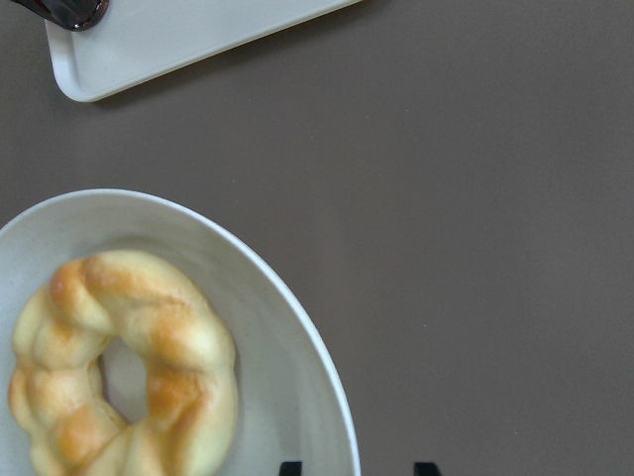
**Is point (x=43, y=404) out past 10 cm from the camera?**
Yes

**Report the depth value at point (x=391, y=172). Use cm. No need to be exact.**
31 cm

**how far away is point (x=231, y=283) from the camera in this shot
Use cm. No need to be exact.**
17 cm

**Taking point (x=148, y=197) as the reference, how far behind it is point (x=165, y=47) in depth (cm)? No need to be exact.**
19 cm

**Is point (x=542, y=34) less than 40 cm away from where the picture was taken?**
Yes

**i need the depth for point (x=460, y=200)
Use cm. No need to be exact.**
29 cm

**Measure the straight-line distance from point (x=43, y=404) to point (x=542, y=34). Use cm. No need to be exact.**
32 cm

